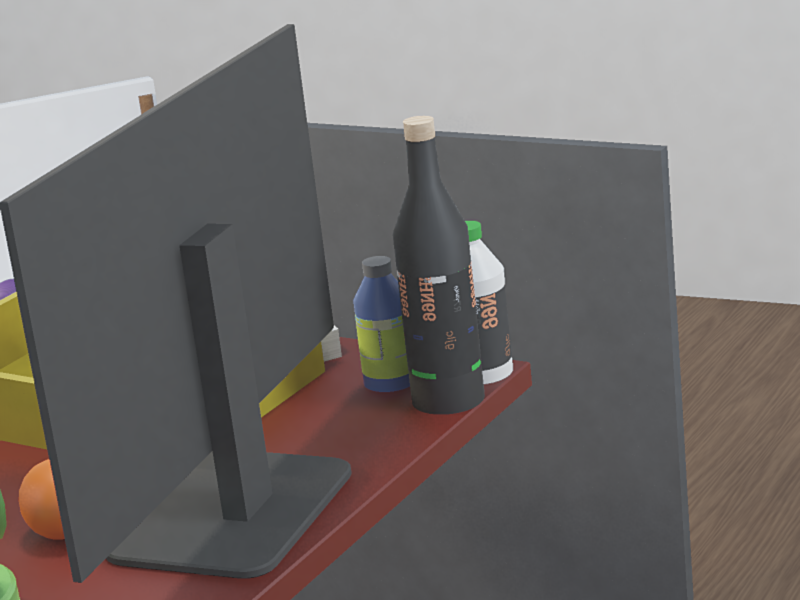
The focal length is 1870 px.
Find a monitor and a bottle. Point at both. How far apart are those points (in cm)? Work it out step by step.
Monitor: pixel (179, 323), depth ≈ 163.7 cm
Bottle: pixel (381, 328), depth ≈ 195.0 cm
Offset in the image plane ≈ 17.4 cm
Depth offset = 195.0 − 163.7 = 31.3 cm
Straight-line distance = √(offset in the image plane² + depth offset²) = √(17.4² + 31.3²) = 35.8 cm
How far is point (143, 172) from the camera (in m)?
1.569
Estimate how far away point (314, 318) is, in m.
1.902
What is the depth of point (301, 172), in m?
1.860
